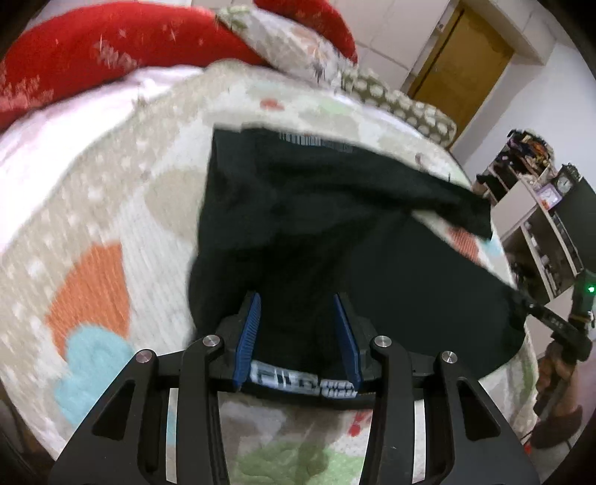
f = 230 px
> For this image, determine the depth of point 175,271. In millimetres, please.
149
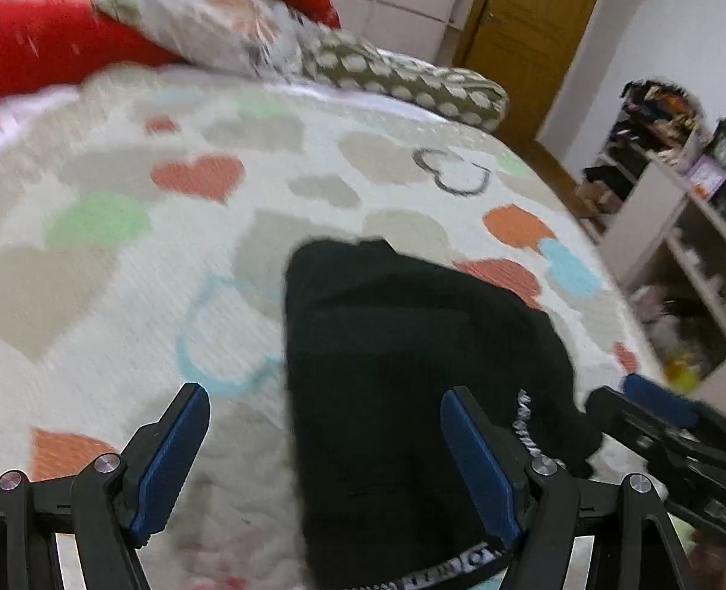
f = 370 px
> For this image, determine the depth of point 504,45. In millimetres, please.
2199
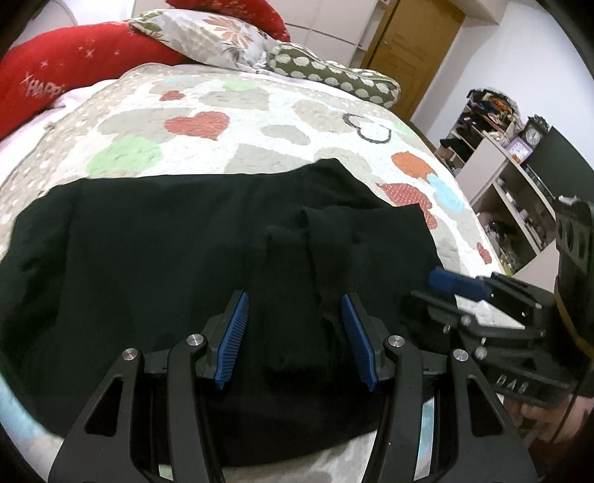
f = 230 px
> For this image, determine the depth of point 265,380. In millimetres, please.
97
